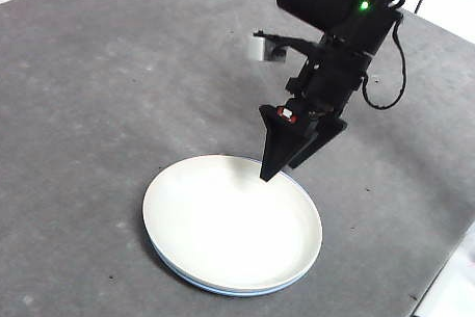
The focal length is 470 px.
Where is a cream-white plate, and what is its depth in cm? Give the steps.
Pixel: (231, 223)
Opposite edges: (144, 215), (321, 235)
Size in pixels = √((321 - 144)² + (235 - 215)²) = 178 px
Actual size ≈ 20.0 cm
Distance from the camera = focal length · actual size / size in pixels = 470 · 20.0 / 178 = 52.8 cm
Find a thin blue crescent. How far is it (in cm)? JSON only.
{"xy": [206, 284], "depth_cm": 48.6}
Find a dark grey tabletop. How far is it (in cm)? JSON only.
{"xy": [29, 146], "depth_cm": 58.9}
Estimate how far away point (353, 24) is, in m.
0.437
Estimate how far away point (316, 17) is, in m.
0.440
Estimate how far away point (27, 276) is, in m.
0.476
